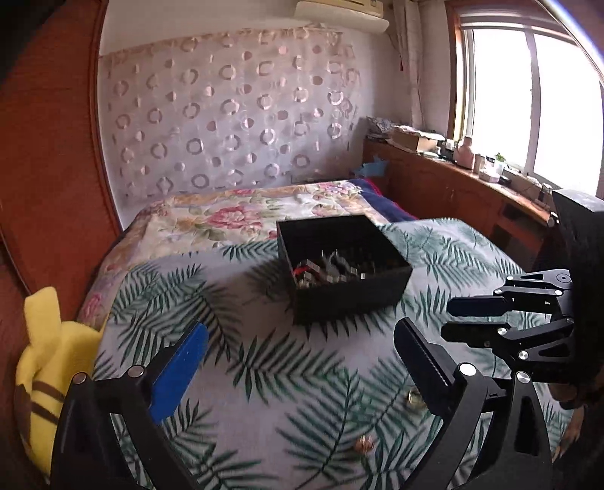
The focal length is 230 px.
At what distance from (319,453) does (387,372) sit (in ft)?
0.319

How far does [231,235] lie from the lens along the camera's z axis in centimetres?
92.3

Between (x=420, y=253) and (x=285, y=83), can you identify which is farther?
(x=285, y=83)

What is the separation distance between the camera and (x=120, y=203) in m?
1.630

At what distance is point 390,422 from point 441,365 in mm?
128

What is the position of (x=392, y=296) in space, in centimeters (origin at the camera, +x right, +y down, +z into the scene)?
(10.1, 4.4, 24.2)

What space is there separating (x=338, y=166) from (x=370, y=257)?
2033 millimetres

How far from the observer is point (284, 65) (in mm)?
1459

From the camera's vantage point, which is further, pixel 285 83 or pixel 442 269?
pixel 285 83

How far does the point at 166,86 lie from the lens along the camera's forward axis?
125.9 cm

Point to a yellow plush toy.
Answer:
(49, 361)

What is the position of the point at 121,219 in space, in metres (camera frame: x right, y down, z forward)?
(-1.710, -0.357, 1.701)

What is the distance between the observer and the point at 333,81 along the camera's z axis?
5.333 feet

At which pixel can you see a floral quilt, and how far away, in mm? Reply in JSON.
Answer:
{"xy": [227, 214], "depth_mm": 1121}

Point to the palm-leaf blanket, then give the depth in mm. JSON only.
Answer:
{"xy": [263, 377], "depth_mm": 186}

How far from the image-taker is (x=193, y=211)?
1.128 m

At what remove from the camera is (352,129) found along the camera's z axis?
1.958 m

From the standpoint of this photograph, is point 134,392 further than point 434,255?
No

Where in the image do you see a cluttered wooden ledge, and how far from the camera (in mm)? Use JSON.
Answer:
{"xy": [453, 166], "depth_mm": 1281}

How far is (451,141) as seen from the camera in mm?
1433

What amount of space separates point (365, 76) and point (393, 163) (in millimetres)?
944

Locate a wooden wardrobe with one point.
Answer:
(49, 151)

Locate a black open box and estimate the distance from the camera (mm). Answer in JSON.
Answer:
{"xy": [352, 301], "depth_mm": 228}
